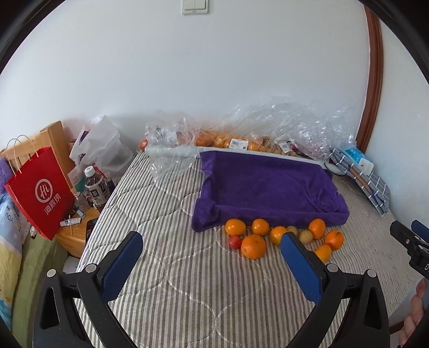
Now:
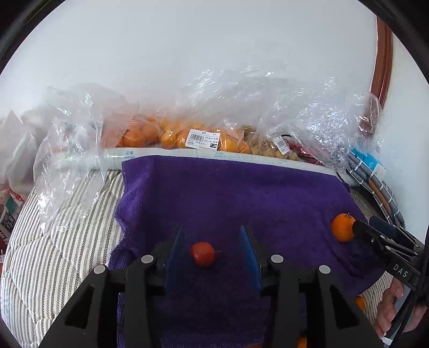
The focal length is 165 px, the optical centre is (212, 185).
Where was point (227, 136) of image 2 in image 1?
[252, 142]
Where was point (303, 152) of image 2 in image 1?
[298, 151]
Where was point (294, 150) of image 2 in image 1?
[294, 150]
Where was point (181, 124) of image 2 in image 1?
[226, 135]
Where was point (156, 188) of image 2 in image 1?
[218, 164]
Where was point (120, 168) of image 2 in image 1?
[195, 156]
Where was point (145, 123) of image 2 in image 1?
[204, 134]
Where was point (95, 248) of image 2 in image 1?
[187, 188]
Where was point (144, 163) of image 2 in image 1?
[211, 154]
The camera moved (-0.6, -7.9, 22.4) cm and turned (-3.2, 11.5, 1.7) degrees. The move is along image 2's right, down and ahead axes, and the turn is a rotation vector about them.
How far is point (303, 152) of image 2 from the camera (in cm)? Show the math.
In image 1: (298, 151)
Lens distortion: too large to triangulate
Estimated depth: about 31.8 cm
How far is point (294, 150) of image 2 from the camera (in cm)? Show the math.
In image 1: (294, 150)
Lens distortion: too large to triangulate
Estimated depth: about 32.4 cm
